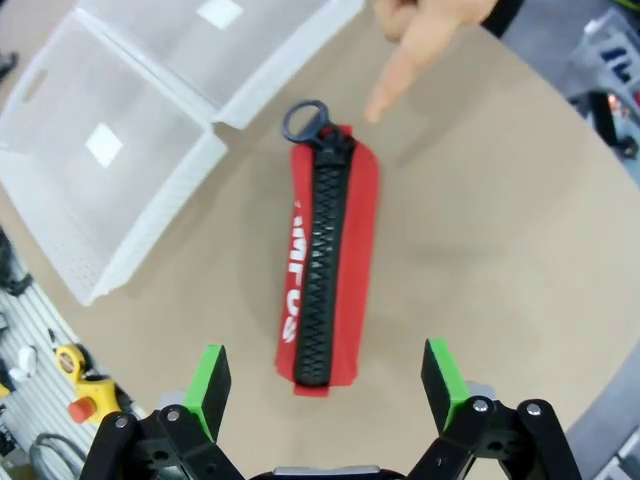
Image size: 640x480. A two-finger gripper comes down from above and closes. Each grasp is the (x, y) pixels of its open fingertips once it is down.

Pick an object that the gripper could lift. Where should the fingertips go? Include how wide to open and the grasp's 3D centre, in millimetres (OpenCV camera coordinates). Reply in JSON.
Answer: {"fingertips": [[277, 213], [372, 280]], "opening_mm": 89, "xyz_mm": [3, 0, 275]}

